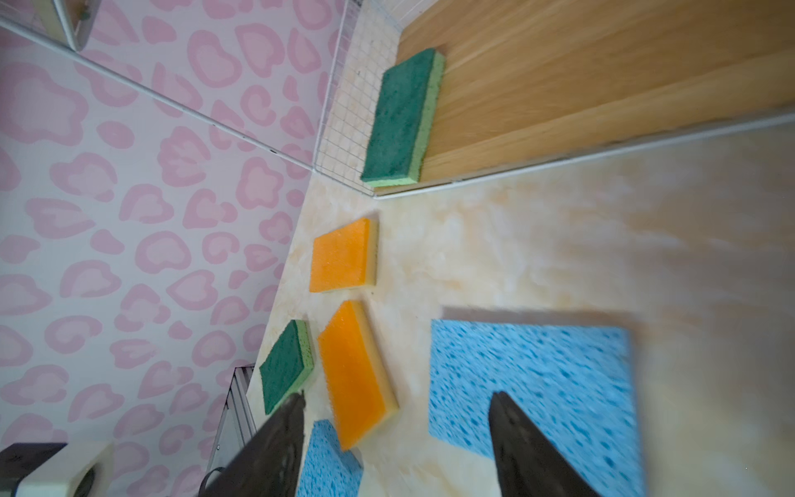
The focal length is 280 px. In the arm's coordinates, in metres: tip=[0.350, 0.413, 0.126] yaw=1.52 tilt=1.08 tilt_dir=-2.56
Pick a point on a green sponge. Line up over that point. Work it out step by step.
Green sponge: pixel (412, 80)
Where the gripper would land: (524, 385)
Offset right in the image ≈ -0.053 m
Offset up in the image ≈ 0.240 m
Image right, in the arm's axes = (cos(yaw), sin(yaw)) = (cos(1.52), sin(1.52)) = (0.051, 0.999)
Image up, in the arm's axes = (-sin(yaw), cos(yaw)) = (-0.999, 0.051)
Move = offset right × image right + offset up × image up = -0.053 × (0.051, 0.999) + 0.240 × (-0.999, 0.051) = (-0.242, -0.041) m
New position = tip + move = (0.350, 0.413) + (-0.242, -0.041) = (0.108, 0.372) m
Distance to move = √((-0.242)² + (-0.041)²) = 0.245 m
Lined up to begin with (within 0.02 m)? 0.245 ≥ 0.02, so no
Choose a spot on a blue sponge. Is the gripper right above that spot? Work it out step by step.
Blue sponge: pixel (561, 368)
Where the gripper would land: (524, 385)
Offset right in the image ≈ 0.022 m
Offset up in the image ≈ 0.009 m
Image right, in the arm's axes = (cos(yaw), sin(yaw)) = (cos(1.52), sin(1.52)) = (0.051, 0.999)
Image up, in the arm's axes = (-sin(yaw), cos(yaw)) = (-0.999, 0.051)
Move = offset right × image right + offset up × image up = 0.022 × (0.051, 0.999) + 0.009 × (-0.999, 0.051) = (-0.008, 0.022) m
New position = tip + move = (0.350, 0.413) + (-0.008, 0.022) = (0.342, 0.435) m
Distance to move = √((-0.008)² + 0.022²) = 0.023 m
Lined up (within 0.02 m)? 0.023 ≥ 0.02, so no
